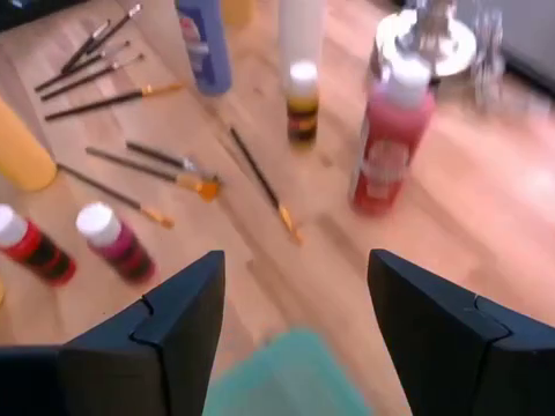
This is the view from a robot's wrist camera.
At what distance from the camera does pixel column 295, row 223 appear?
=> 38.4 cm
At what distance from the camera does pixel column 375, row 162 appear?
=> 31.2 cm
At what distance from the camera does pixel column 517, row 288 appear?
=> 34.0 cm
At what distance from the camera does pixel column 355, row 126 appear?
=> 45.0 cm
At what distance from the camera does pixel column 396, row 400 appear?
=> 29.7 cm
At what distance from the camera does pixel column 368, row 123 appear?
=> 29.4 cm
